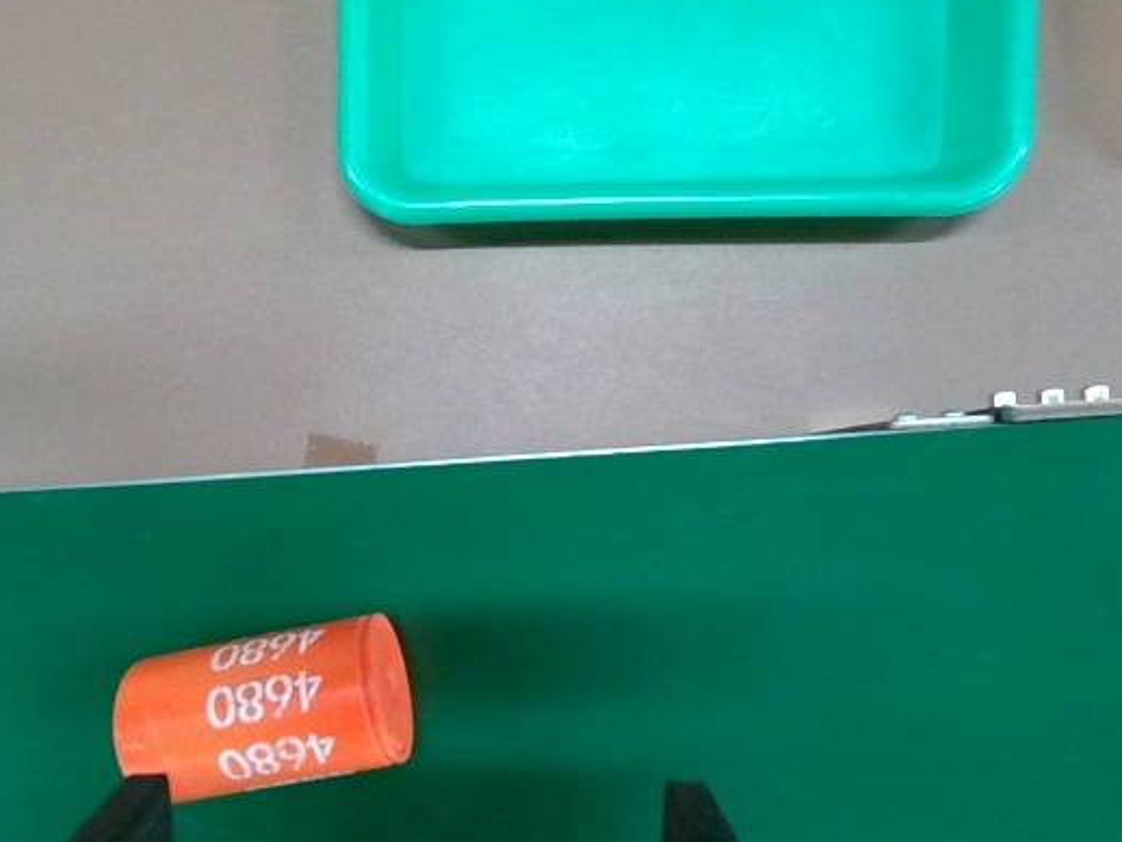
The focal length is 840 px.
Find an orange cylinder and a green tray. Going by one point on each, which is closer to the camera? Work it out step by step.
Orange cylinder: pixel (297, 704), depth ≈ 22.5 cm
Green tray: pixel (501, 94), depth ≈ 33.4 cm
Depths: 22.5 < 33.4
Answer: orange cylinder
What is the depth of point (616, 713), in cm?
27.1
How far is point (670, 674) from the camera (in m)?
0.269
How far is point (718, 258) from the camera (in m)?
0.331
